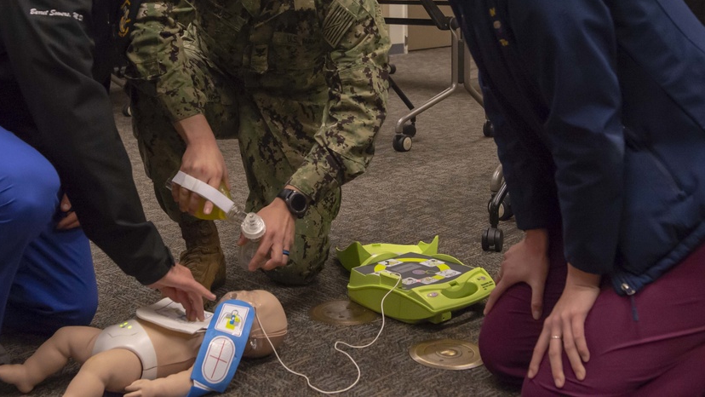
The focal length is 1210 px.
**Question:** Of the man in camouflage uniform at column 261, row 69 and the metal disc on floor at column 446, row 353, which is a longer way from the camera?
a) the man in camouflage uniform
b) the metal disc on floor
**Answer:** a) the man in camouflage uniform

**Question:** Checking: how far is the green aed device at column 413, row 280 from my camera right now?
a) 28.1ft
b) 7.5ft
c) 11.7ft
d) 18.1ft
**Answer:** b) 7.5ft

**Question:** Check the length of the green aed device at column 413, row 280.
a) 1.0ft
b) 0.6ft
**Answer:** a) 1.0ft

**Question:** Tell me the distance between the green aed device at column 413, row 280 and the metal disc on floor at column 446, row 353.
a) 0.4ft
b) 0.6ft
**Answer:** b) 0.6ft

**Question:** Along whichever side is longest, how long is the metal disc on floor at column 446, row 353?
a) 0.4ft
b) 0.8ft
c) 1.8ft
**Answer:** a) 0.4ft

